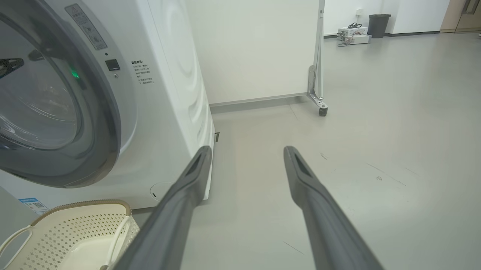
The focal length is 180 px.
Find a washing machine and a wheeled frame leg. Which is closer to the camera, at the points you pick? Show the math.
Washing machine: pixel (107, 124), depth ≈ 33.8 cm
Wheeled frame leg: pixel (316, 98), depth ≈ 102.2 cm
Depths: 33.8 < 102.2
Closer to the camera: washing machine
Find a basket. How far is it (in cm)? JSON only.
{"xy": [82, 233], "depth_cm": 52.8}
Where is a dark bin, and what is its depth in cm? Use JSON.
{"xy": [378, 19], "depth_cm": 234.3}
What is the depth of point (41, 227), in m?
0.454
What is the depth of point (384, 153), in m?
0.703
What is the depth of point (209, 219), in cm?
57.7
